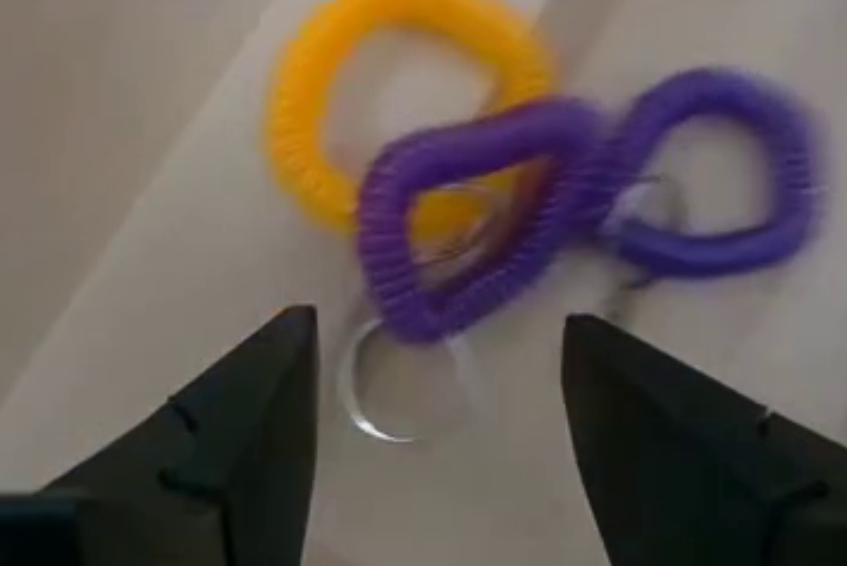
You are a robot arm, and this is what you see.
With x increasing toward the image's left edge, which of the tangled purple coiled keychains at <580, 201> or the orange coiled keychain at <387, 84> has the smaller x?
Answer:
the tangled purple coiled keychains
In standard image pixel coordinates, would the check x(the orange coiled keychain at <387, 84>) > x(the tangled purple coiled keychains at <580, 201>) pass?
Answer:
no
